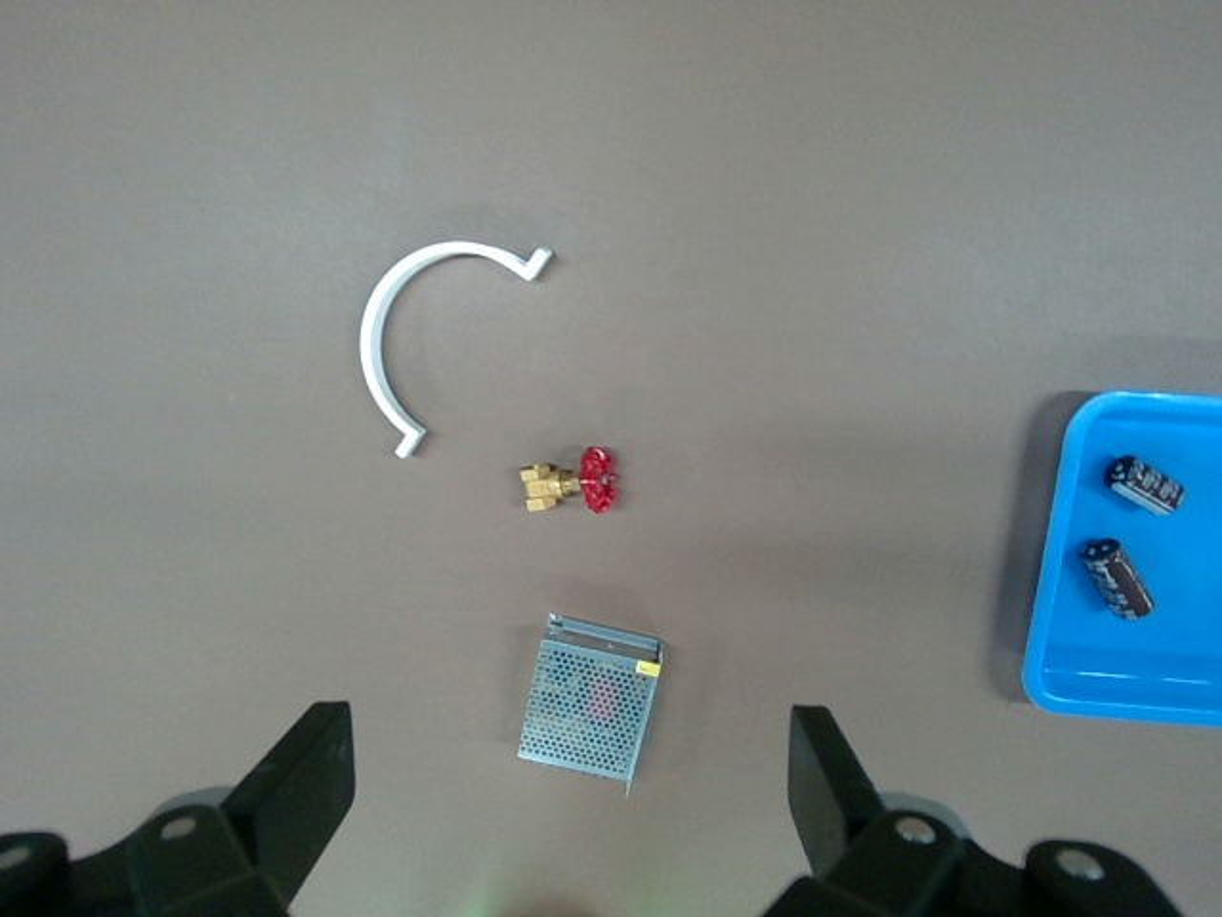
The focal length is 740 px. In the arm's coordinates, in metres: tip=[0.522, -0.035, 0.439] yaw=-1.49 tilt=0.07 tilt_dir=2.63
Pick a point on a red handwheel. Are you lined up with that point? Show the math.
Red handwheel: pixel (596, 476)
Going straight down, the gripper lands at: (625, 464)
Gap right in the image ≈ -0.021 m
Gap up in the image ≈ -0.003 m
Image right, in the arm's axes = (cos(yaw), sin(yaw)) = (cos(-1.49), sin(-1.49)) = (0.081, -0.997)
Image up, in the arm's axes = (-sin(yaw), cos(yaw)) = (0.997, 0.081)
Move = gap right · image right + gap up · image up = -0.021 · (0.081, -0.997) + (-0.003) · (0.997, 0.081) = (-0.005, 0.021) m
Goal = tip + move = (0.522, -0.035) + (-0.005, 0.021) = (0.517, -0.014) m
Distance to move = √((-0.005)² + 0.021²) = 0.022 m
Lined up (within 0.02 m)? 0.022 ≥ 0.02, so no
